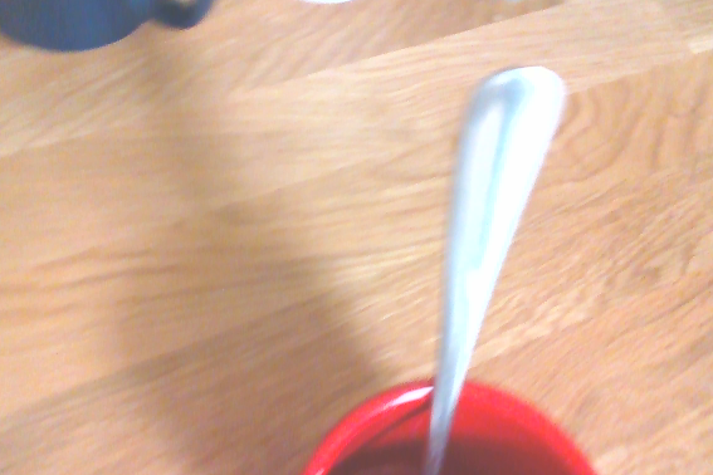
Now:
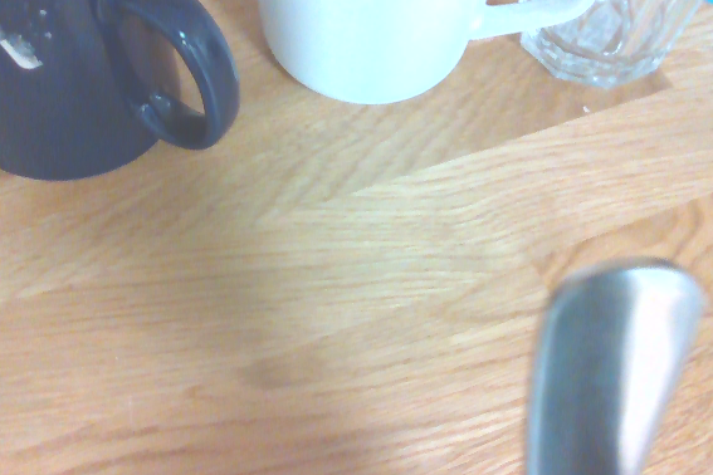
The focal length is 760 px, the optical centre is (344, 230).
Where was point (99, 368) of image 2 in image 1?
[101, 205]
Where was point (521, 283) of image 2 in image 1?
[437, 153]
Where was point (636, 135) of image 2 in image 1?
[536, 40]
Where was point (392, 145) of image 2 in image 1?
[339, 38]
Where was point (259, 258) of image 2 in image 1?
[229, 125]
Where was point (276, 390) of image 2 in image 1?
[244, 226]
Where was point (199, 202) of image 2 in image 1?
[177, 78]
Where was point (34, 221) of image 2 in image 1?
[38, 86]
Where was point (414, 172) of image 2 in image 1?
[356, 62]
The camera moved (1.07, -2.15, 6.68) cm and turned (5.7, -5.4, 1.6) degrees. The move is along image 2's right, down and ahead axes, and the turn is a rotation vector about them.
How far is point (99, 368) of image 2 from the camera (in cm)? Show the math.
In image 1: (101, 205)
Lens distortion: small
Corrected for the turn = (101, 205) rotated by (-5.7, 5.4, -1.6) degrees = (178, 286)
Parallax in y = 286 - 368 = -82 px
Pixels from centre = 286 - 230 = 56 px
Depth = (focal length * move down - pixels from centre * move ahead) / parallax = (760 * (-2.15) - 56 * 6.68) / (-82) = (-1634 - 374.08) / (-82) = -2008.08 / (-82) = 24.5 cm
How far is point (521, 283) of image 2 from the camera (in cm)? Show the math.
In image 1: (437, 153)
Lens distortion: small
Corrected for the turn = (437, 153) rotated by (-5.7, 5.4, -1.6) degrees = (509, 225)
Parallax in y = 225 - 283 = -58 px
Pixels from centre = 225 - 230 = -5 px
Depth = (focal length * move down - pixels from centre * move ahead) / parallax = (760 * (-2.15) - (-5) * 6.68) / (-58) = (-1634 - (-33.4)) / (-58) = -1600.6 / (-58) = 27.6 cm
